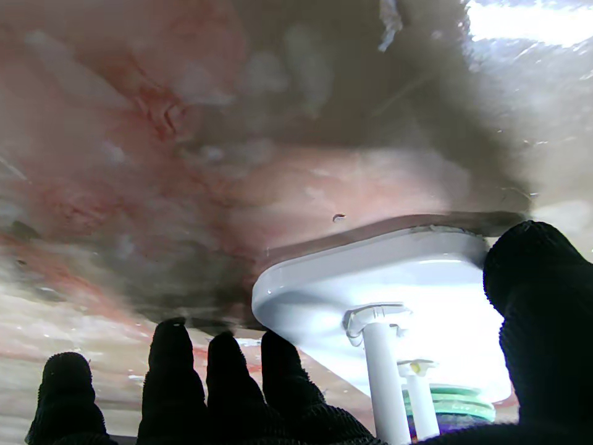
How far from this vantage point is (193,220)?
0.332 ft

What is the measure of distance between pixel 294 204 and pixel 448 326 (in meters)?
0.07

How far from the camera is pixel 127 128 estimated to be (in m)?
0.07

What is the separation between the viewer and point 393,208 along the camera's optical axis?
0.10 metres

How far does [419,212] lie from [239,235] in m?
0.05

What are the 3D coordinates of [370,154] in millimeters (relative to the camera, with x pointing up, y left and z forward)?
(16, -17, 83)

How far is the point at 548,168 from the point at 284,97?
6.7cm

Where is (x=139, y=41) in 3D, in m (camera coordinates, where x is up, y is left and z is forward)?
(0.033, 0.029, 0.059)

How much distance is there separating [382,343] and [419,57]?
8.2cm

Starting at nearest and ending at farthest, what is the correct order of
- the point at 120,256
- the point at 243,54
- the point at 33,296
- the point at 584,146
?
the point at 243,54, the point at 584,146, the point at 120,256, the point at 33,296

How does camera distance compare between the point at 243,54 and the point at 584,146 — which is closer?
the point at 243,54

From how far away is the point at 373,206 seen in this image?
9.8 cm

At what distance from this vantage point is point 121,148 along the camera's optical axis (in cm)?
7.8

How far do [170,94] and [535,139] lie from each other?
0.08m

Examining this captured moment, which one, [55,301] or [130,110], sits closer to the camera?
[130,110]

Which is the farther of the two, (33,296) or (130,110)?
(33,296)

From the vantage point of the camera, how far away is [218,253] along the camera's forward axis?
11.5cm

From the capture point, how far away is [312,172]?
8.7 cm

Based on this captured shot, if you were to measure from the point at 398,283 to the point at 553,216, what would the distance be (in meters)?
0.05

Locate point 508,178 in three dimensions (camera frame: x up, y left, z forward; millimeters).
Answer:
(11, -52, 91)

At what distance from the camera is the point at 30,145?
7.6 centimetres

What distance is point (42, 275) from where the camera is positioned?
0.13 meters

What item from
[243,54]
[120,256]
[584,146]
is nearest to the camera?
[243,54]
